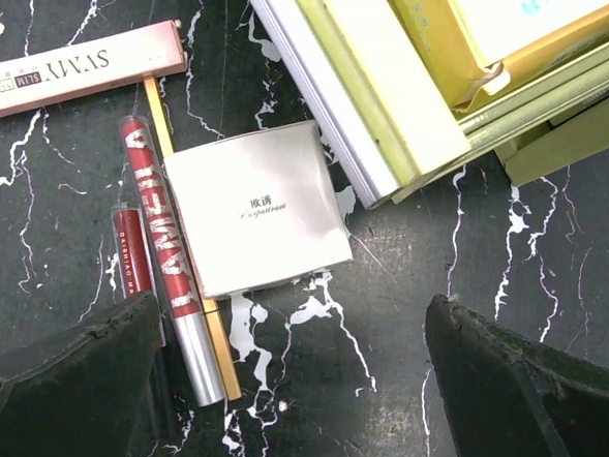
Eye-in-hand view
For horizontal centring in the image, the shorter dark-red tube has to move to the right.
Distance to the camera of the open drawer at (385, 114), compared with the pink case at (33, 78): closer.
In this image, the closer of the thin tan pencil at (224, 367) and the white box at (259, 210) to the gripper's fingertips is the white box.
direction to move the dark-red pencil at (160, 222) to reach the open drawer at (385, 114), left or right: right
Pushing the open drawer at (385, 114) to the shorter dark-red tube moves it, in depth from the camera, farther
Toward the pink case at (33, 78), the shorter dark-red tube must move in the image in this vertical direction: up.
